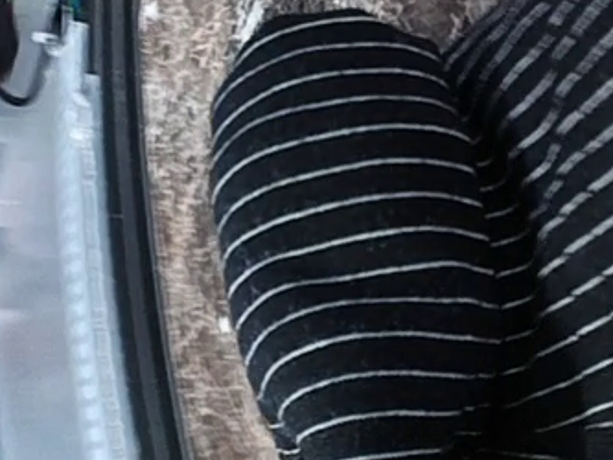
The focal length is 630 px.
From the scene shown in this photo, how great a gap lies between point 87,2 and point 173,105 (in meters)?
0.17

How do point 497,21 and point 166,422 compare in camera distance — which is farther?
point 166,422

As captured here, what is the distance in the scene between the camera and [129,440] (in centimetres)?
25.8

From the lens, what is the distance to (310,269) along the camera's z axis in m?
0.09

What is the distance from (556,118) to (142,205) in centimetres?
19.6

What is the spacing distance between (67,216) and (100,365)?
0.10 metres

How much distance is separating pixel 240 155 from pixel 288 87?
0.01 m

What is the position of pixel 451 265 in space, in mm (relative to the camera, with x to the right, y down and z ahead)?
(20, 5, 84)

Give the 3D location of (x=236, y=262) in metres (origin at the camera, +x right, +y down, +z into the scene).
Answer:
(-0.010, 0.005, 0.092)

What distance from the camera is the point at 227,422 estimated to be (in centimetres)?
19.1

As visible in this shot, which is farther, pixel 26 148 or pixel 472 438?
pixel 26 148

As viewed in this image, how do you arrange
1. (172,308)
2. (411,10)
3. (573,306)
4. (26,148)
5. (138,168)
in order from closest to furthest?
1. (573,306)
2. (411,10)
3. (172,308)
4. (138,168)
5. (26,148)

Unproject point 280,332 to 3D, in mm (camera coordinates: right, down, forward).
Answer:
(-4, 14, 85)

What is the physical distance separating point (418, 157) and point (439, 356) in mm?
28

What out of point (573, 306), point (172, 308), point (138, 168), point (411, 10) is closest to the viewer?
point (573, 306)

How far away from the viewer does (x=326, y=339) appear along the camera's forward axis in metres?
0.08

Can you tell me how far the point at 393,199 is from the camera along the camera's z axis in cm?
8.6

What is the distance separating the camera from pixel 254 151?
0.300 feet

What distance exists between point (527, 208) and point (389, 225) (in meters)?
0.02

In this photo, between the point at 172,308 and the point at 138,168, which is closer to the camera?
the point at 172,308

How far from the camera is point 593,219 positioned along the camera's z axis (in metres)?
0.07

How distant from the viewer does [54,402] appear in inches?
14.78

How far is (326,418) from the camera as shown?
8.0 cm
